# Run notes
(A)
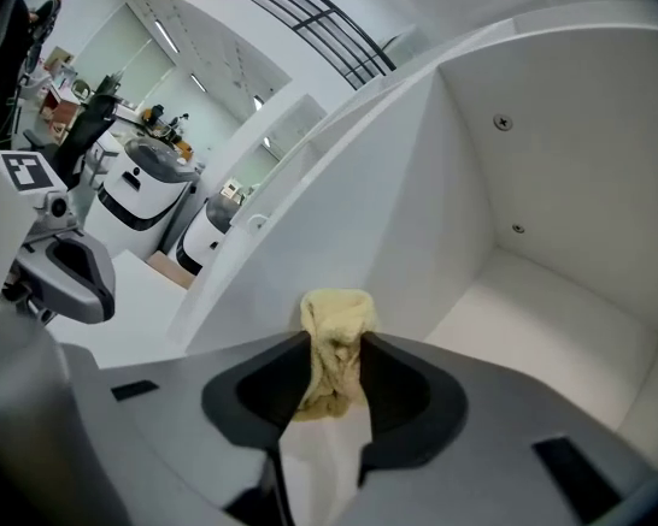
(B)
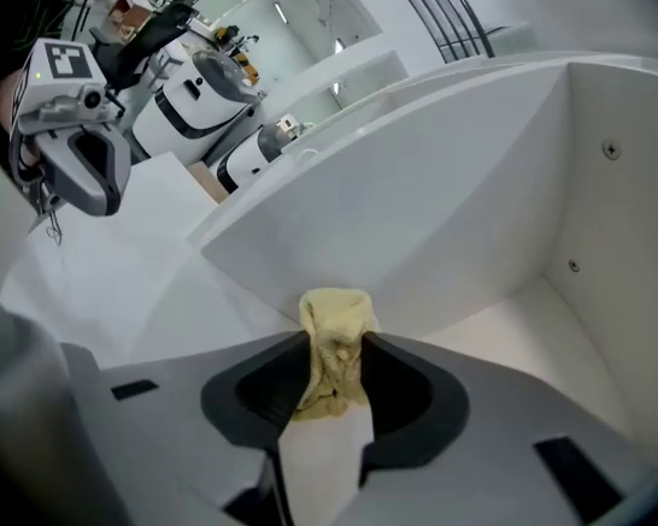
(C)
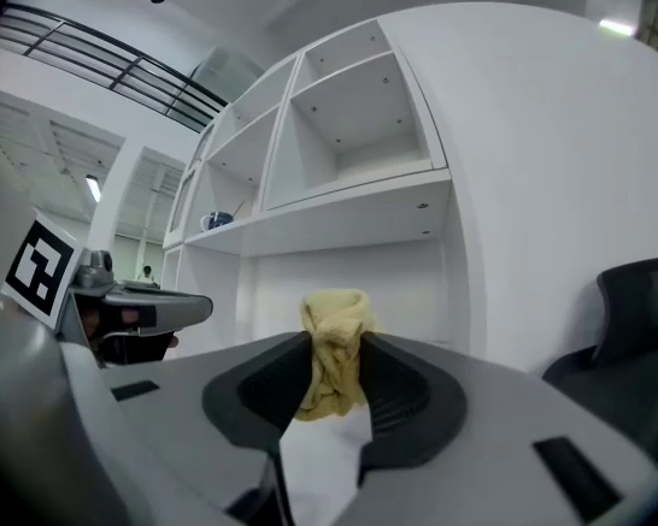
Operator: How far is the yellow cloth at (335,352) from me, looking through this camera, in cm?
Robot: From the lens, the yellow cloth at (335,352) is about 10.5 cm away.
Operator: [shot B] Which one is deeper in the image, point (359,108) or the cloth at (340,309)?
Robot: Of the cloth at (340,309) and point (359,108), the one with the larger depth is point (359,108).
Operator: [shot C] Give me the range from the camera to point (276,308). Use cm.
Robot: The camera is separated from point (276,308) by 62.3 cm.
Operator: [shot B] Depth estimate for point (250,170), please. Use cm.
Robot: Point (250,170) lies at roughly 107.1 cm from the camera.
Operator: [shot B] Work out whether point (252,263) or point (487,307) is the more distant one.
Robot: Measured from the camera, the farther of point (252,263) and point (487,307) is point (487,307).
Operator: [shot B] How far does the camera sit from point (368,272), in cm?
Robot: The depth of point (368,272) is 12.5 cm.
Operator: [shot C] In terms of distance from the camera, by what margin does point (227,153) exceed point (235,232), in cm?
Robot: From the viewpoint, point (227,153) is farther than point (235,232) by approximately 14.4 cm.
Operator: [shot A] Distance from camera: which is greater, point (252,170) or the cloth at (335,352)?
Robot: Of point (252,170) and the cloth at (335,352), the more remote from the camera is point (252,170).
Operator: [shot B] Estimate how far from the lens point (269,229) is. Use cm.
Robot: Point (269,229) appears at a camera distance of 9.9 cm.
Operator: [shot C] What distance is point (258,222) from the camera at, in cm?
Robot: In camera coordinates, point (258,222) has a depth of 31.0 cm.
